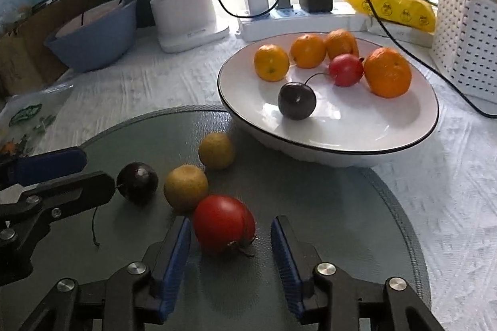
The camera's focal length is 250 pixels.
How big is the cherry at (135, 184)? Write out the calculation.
True span ≈ 2.6 cm
Opposite edges: (127, 200), (147, 164)
Apparent span = √((147 − 127)² + (200 − 164)²) = 41 px
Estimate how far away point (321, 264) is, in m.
0.079
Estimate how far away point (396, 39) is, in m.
0.254
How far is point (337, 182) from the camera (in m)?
0.143
